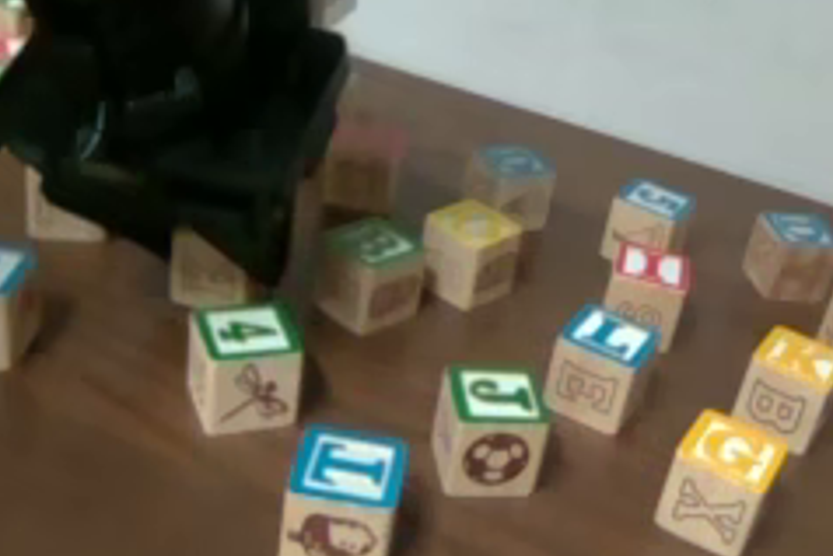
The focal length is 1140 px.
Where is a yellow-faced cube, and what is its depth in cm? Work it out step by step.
Location: (726, 463)
Edge pixels: (692, 539), (744, 425)
Apparent size = sqrt((744 - 692)^2 + (539 - 425)^2) = 125 px
Physical size: about 4.0 cm
Depth = focal length * physical size / apparent size = 1140 * 4.0 / 125 = 36.5 cm
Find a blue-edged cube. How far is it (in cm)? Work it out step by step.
Location: (344, 480)
Edge pixels: (289, 495), (395, 516)
Apparent size = sqrt((395 - 289)^2 + (516 - 495)^2) = 108 px
Physical size: about 3.0 cm
Depth = focal length * physical size / apparent size = 1140 * 3.0 / 108 = 31.7 cm
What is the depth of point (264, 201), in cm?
34.3
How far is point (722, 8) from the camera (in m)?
0.60
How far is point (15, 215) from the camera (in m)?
0.46
